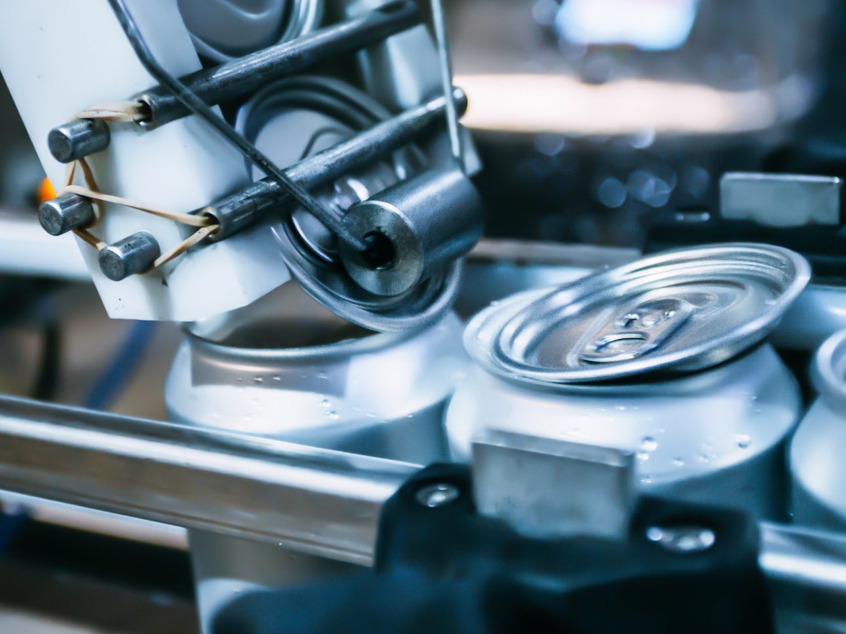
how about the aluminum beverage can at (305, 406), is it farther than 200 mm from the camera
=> Yes.
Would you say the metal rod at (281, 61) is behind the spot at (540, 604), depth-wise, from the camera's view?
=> Yes.
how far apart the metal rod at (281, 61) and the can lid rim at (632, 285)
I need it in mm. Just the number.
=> 78
